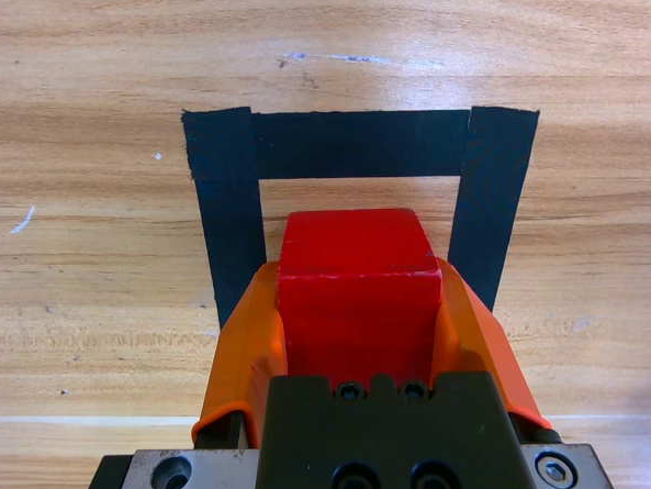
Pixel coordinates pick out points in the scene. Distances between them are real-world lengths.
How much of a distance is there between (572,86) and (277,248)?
3.95 inches

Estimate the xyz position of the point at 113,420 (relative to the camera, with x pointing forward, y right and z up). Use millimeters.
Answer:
(189, -94, -78)

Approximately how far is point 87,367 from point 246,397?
11.8 cm

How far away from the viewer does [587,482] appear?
0.069 meters

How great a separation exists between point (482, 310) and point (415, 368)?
2.6cm

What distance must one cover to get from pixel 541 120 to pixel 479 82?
0.022 m

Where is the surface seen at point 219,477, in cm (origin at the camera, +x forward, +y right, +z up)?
(7.3, -1.8, -4.0)

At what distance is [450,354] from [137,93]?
11.0 centimetres

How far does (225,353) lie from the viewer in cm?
10.2

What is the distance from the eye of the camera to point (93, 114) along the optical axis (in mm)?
125

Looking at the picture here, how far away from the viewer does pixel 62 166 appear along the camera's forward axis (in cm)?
13.2

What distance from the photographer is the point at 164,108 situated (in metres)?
0.124

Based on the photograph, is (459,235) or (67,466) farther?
(67,466)

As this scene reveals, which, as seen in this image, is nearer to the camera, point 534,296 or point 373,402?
point 373,402

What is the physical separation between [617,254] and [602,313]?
1.02 inches

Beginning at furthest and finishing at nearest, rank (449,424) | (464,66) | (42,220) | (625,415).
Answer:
(625,415)
(42,220)
(464,66)
(449,424)

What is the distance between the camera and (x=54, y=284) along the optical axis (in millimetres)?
154

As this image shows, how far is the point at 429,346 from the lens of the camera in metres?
0.119

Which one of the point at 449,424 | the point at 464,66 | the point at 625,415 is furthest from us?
the point at 625,415

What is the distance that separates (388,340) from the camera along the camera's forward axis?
0.117m

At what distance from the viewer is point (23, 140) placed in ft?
0.421

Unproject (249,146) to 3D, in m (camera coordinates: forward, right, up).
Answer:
(0.129, -0.023, 0.029)

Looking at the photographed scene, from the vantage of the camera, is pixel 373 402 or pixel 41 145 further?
pixel 41 145
